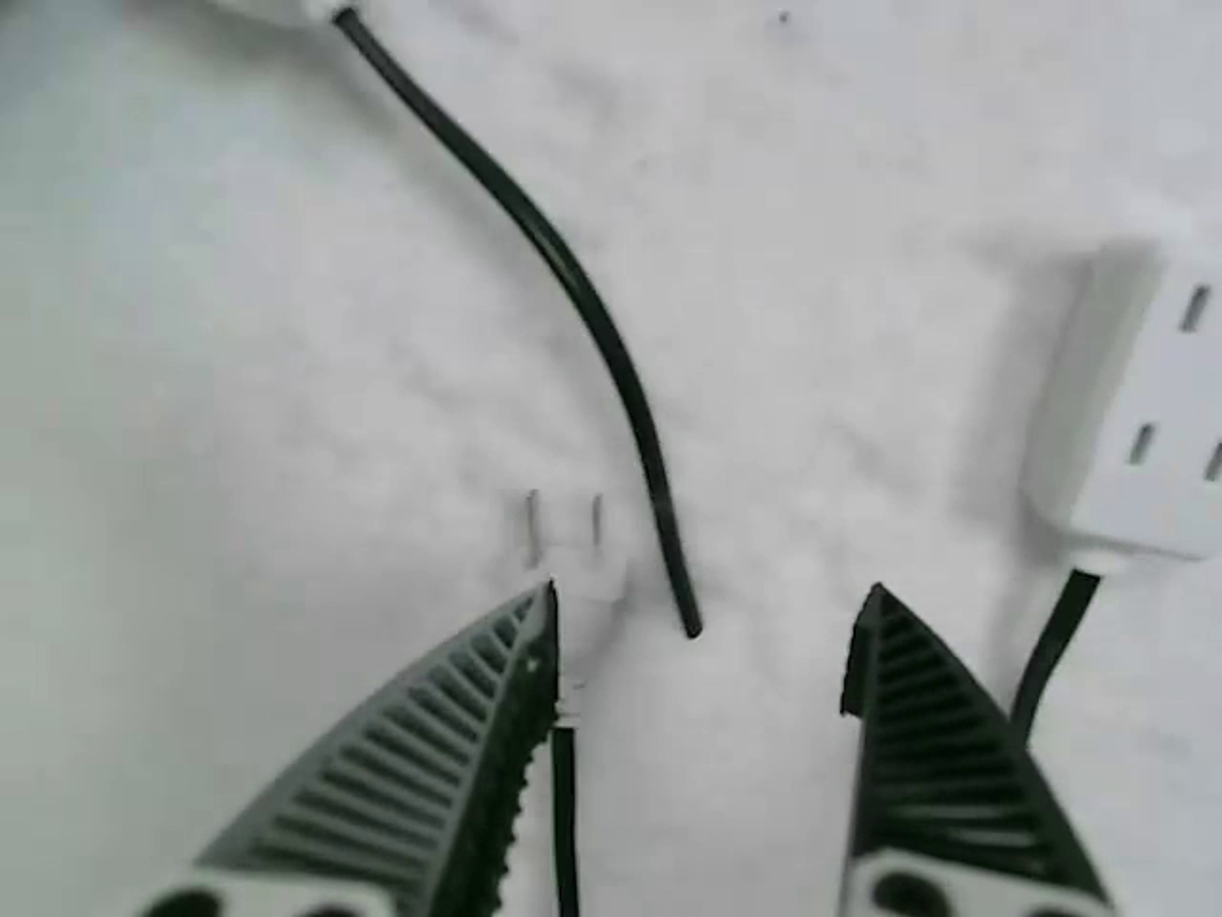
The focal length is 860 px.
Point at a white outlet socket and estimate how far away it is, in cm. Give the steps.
Position in the image: (1146, 421)
Edge pixels: (1121, 251), (1121, 549)
Size in the image = 549 − 251 = 298 px
Actual size ≈ 5.4 cm
Depth = focal length × actual size ÷ size in the image = 860 × 5.4 ÷ 298 = 15.6 cm
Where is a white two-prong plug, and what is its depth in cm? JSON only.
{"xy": [566, 539], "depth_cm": 17.3}
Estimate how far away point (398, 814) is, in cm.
8.7
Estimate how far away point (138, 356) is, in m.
0.162
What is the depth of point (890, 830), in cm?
8.4
